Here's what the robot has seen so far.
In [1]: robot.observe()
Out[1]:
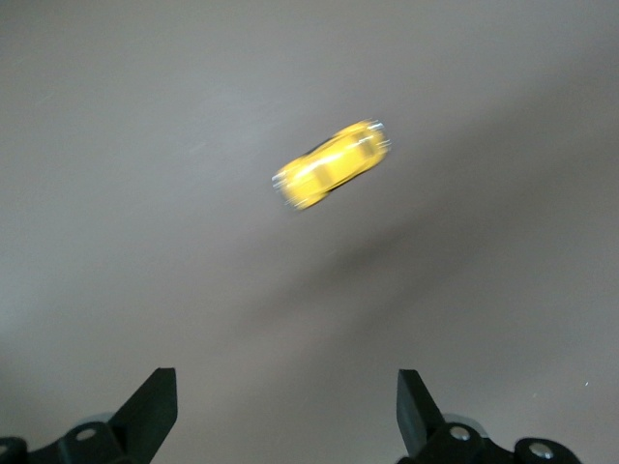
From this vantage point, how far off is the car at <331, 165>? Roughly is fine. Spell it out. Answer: thirty-six centimetres
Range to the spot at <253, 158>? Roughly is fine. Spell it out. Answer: thirty-eight centimetres
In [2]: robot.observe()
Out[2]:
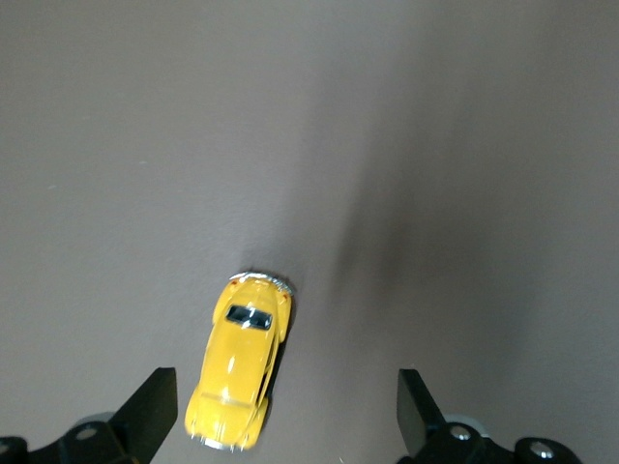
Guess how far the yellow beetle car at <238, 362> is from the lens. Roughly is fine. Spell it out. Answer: twenty-one centimetres
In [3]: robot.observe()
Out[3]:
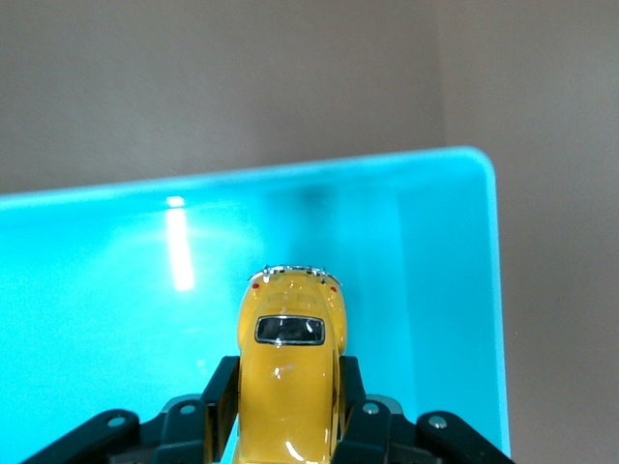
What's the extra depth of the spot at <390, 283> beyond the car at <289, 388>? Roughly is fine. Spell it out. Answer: twelve centimetres
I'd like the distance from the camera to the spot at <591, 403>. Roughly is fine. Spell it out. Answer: twenty-nine centimetres
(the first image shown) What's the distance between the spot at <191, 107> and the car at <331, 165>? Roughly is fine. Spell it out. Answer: fifteen centimetres
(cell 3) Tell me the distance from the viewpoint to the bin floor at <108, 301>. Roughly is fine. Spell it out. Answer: twenty-four centimetres
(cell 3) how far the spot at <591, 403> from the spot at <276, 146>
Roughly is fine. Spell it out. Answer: thirty-one centimetres
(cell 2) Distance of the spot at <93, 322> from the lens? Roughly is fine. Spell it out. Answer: twenty-five centimetres
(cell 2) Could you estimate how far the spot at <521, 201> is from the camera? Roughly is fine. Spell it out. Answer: twenty-five centimetres
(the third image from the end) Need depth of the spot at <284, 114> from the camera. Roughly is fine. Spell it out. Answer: thirty-eight centimetres
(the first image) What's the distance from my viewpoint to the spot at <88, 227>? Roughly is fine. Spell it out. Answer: thirty-nine centimetres
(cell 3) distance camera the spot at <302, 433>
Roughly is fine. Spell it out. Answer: thirteen centimetres
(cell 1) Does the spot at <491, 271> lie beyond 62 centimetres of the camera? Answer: no
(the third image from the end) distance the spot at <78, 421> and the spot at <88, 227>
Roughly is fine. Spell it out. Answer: twenty-three centimetres
